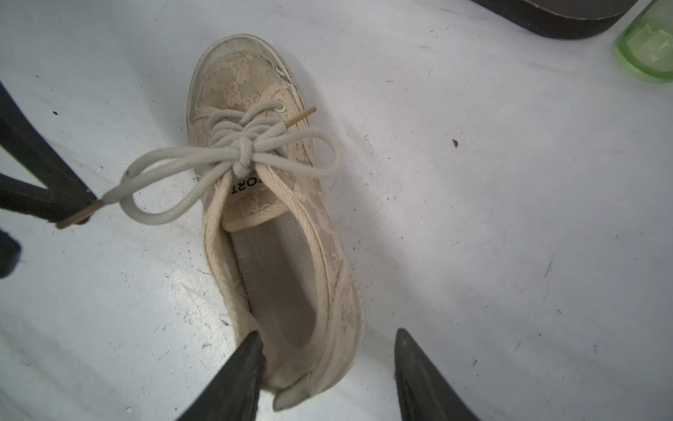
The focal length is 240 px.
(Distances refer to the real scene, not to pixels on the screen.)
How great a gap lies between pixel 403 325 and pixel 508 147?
0.550ft

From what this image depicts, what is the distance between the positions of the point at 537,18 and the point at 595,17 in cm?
4.7

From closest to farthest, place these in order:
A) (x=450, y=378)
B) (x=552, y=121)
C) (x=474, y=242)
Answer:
(x=450, y=378)
(x=474, y=242)
(x=552, y=121)

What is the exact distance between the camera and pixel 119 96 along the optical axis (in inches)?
9.26

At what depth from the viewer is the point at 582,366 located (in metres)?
0.157

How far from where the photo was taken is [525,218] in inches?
7.33

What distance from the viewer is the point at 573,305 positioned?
16.8 cm

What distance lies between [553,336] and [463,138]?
152 millimetres

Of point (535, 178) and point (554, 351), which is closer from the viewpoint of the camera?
point (554, 351)

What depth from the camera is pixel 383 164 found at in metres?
0.203

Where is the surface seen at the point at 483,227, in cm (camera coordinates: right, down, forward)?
(12.2, 1.3, 18.6)

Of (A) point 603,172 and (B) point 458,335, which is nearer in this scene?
(B) point 458,335

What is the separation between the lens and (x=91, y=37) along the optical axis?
0.260 meters

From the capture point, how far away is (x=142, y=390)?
16.4cm

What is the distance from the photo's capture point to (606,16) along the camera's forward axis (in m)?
0.217

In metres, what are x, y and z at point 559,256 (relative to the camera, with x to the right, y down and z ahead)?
(0.175, 0.033, 0.177)

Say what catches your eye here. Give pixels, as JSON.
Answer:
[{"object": "insole", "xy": [276, 277]}]

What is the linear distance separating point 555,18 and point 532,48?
2.5cm
